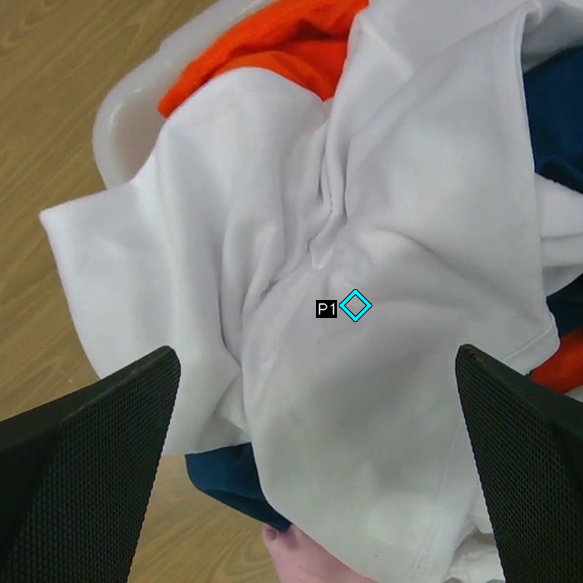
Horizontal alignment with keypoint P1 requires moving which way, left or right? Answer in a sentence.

With the gripper as reference, keypoint P1 sits to the right.

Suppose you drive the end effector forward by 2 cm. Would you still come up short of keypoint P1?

yes

